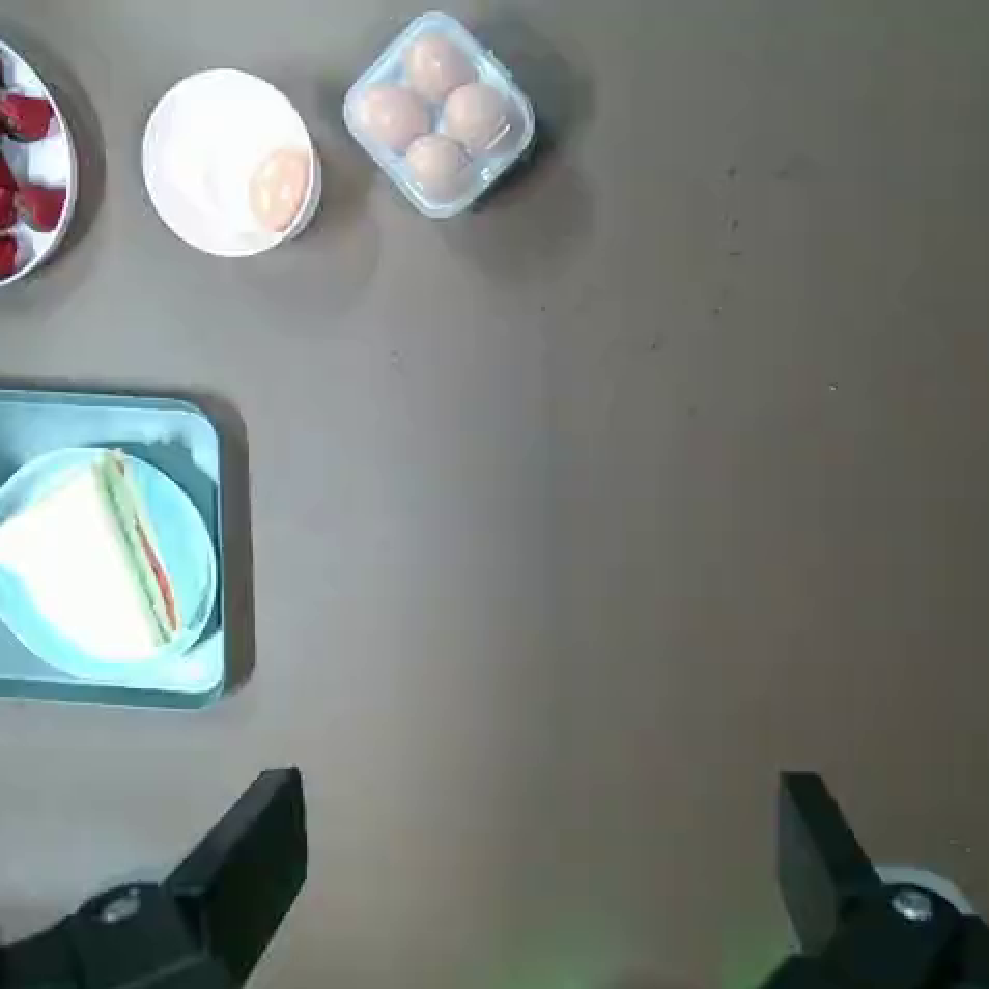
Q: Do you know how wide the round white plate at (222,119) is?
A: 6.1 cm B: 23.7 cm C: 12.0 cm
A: C
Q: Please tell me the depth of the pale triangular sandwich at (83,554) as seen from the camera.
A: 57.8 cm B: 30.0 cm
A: A
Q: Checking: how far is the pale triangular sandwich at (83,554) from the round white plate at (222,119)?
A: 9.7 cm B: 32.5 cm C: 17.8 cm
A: B
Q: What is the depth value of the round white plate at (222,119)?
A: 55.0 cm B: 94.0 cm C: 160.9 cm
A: A
